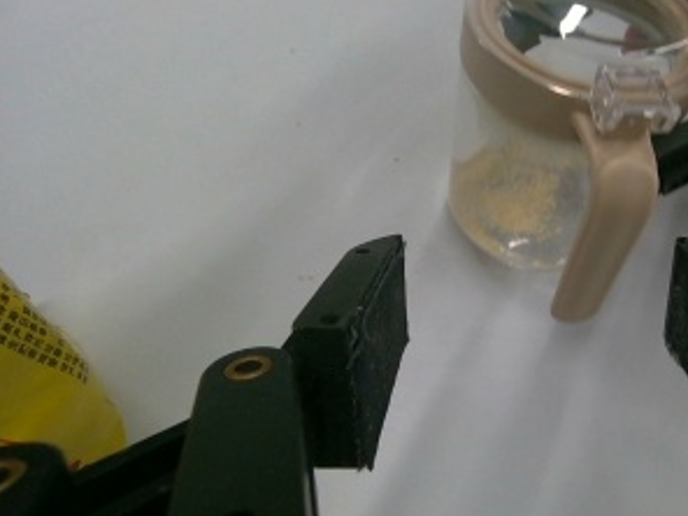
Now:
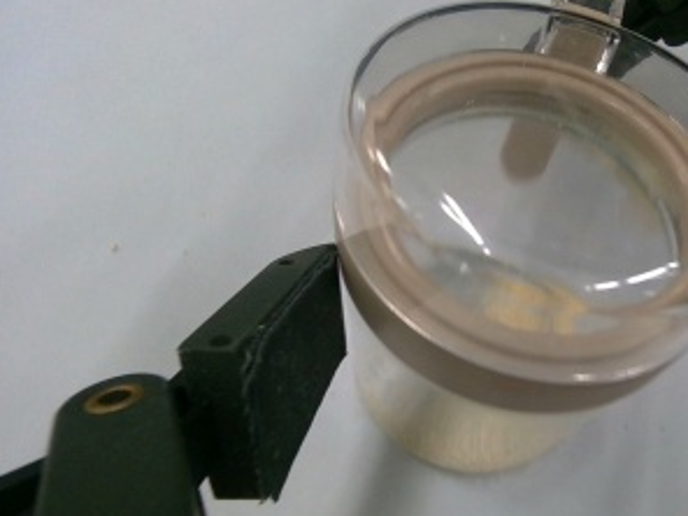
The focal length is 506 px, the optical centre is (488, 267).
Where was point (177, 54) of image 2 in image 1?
out of view
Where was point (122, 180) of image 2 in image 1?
[296, 13]
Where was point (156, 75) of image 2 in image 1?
out of view
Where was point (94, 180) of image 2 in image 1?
[279, 8]
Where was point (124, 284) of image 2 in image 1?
[297, 71]
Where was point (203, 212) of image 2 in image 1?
[348, 44]
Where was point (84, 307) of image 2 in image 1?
[273, 77]
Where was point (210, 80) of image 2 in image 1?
out of view
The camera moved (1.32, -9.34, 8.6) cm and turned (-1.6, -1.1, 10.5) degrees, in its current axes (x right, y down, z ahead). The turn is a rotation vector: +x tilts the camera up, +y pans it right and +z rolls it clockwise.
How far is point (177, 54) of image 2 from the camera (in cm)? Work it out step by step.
Match in image 1: out of view, so can't triangulate
Estimated depth ≈ 22.5 cm
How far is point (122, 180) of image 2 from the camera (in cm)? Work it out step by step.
Match in image 1: (296, 13)
Lens distortion: small
With the camera's turn undone = (296, 13) rotated by (1.6, 1.1, -10.5) degrees = (260, 36)
Shift in y = 36 - 180 = -144 px
Pixels from centre = 36 - 267 = -231 px
Depth = (focal length · move down - pixels from centre · move ahead) / shift = (506 · (-9.34) - (-231) · 8.6) / (-144) = (-4726.04 - (-1986.6)) / (-144) = -2739.44 / (-144) = 19.0 cm
